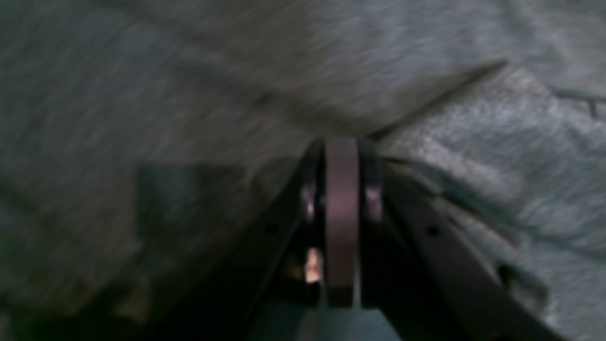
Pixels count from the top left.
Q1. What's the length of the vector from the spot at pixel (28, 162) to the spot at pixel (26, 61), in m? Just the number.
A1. 0.040

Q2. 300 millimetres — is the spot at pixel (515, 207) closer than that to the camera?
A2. yes

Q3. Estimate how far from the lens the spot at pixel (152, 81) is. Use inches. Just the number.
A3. 6.6

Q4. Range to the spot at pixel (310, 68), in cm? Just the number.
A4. 16.7

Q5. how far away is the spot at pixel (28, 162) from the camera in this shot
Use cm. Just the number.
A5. 16.8

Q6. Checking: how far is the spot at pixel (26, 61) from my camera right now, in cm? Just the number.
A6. 16.9

